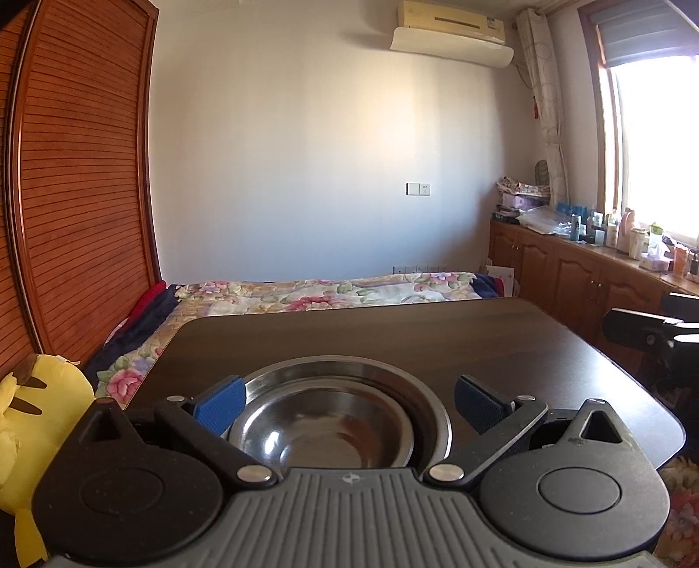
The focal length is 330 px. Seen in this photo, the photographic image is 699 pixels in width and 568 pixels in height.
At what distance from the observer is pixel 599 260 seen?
3.934ft

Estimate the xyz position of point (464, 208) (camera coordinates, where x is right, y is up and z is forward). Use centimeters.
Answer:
(81.2, 68.5, 220.0)

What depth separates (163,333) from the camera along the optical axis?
946 millimetres

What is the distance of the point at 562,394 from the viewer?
0.330 metres

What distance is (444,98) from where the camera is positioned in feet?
6.245

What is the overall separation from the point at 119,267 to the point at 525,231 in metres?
2.150

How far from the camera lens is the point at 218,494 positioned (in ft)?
0.168

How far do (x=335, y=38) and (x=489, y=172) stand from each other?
4.882 feet

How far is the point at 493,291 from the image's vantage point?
1.404 m

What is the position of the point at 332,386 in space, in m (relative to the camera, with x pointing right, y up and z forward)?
(-0.017, -0.071, 0.270)

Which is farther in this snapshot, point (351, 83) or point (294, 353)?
point (351, 83)

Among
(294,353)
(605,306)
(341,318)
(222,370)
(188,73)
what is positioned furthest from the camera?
(188,73)

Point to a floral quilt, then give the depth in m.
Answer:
(332, 293), 1.416 m

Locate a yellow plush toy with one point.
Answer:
(26, 420)

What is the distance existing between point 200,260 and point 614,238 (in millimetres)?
2652

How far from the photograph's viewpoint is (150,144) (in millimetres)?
1796

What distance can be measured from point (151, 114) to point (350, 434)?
8.306 feet

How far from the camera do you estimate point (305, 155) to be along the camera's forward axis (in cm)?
198.4

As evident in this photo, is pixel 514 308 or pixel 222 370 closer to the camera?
pixel 222 370
